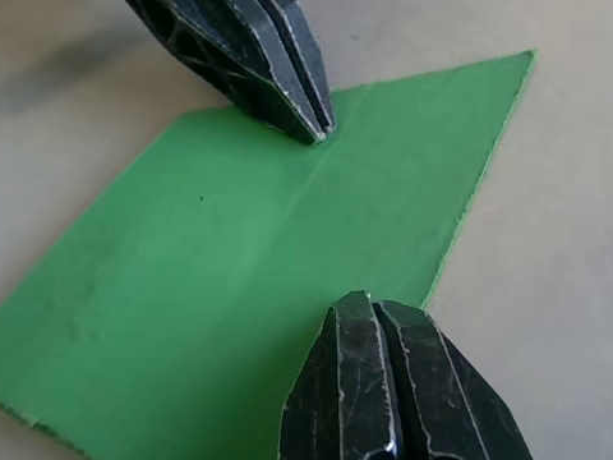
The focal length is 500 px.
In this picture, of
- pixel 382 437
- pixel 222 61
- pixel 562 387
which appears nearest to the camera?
pixel 382 437

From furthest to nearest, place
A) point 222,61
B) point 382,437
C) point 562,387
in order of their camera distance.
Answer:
1. point 222,61
2. point 562,387
3. point 382,437

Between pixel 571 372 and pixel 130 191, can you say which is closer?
pixel 571 372

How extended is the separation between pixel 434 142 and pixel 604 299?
0.055 metres

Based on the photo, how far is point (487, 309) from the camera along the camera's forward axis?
0.324 ft

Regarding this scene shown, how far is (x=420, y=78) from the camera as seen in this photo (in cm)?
14.1

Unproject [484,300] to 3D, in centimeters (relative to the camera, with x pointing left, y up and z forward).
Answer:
(-3.7, -1.5, 10.0)

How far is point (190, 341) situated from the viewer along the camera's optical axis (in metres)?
0.104

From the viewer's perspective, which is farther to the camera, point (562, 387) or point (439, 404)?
point (562, 387)

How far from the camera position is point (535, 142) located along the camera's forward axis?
120 millimetres

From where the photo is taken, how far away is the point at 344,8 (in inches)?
6.53

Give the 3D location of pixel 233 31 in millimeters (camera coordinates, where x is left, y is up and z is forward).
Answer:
(18, 49, 126)

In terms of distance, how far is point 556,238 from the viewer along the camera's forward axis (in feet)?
0.342

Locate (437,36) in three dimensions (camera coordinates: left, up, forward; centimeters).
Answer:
(-3.9, 5.8, 15.0)

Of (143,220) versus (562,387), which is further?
(143,220)

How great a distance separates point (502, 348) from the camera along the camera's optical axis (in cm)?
9.4

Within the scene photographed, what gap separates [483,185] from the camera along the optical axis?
11.5 centimetres

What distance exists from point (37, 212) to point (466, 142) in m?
0.116

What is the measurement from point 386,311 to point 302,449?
2.8 centimetres

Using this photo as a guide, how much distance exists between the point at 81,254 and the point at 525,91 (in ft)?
0.403

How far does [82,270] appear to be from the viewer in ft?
0.386

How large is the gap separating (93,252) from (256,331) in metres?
0.054

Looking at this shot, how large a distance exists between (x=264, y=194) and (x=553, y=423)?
0.277 ft
